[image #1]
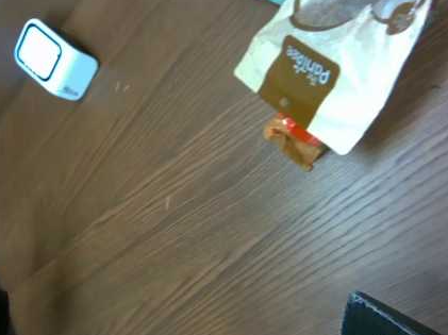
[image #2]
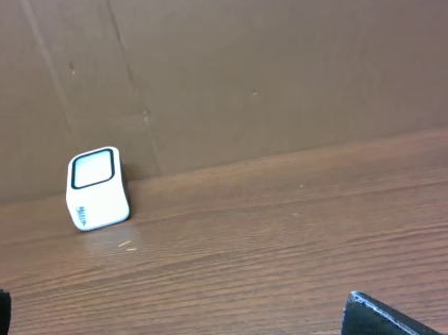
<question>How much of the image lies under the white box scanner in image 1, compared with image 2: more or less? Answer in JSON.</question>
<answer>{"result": "more"}</answer>
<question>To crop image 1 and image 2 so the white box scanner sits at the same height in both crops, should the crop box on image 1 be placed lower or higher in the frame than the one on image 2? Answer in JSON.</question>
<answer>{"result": "higher"}</answer>
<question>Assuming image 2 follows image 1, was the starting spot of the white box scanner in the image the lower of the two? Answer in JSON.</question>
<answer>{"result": "no"}</answer>
